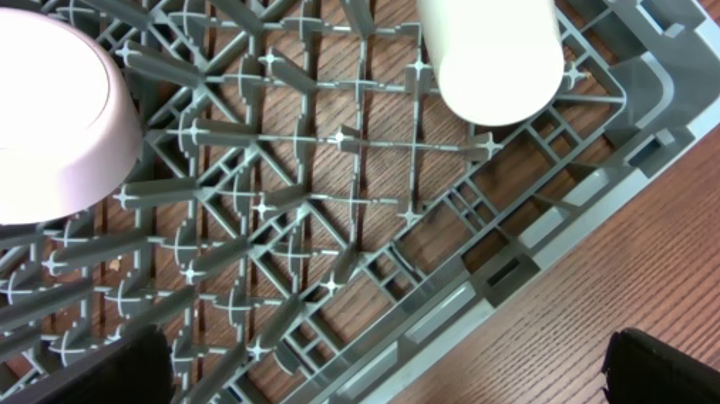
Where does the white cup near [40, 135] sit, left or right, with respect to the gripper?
left
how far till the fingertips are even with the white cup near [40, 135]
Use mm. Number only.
144
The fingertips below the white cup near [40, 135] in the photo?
yes
